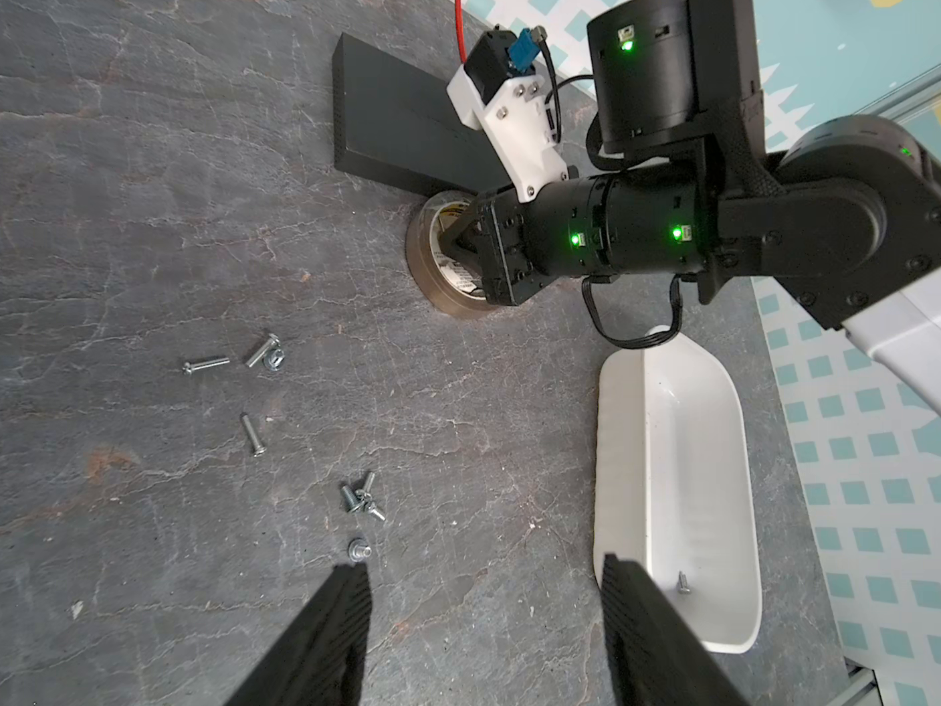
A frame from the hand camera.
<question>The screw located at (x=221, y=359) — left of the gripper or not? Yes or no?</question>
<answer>yes</answer>
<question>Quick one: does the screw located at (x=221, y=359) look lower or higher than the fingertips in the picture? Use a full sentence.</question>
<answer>In the picture, the screw located at (x=221, y=359) appears higher than the fingertips.</answer>
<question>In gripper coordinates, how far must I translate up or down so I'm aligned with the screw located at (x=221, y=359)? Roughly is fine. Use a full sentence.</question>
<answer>In the tool frame, the vertical correction needed to align with the screw located at (x=221, y=359) is 0.04 metres down.</answer>
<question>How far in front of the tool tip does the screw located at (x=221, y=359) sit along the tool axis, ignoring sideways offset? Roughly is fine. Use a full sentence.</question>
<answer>The remaining forward travel before the fingers are even with the screw located at (x=221, y=359) is 0.16 metres.</answer>
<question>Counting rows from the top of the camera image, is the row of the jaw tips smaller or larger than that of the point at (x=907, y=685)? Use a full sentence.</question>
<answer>The row number is smaller for the jaw tips.</answer>
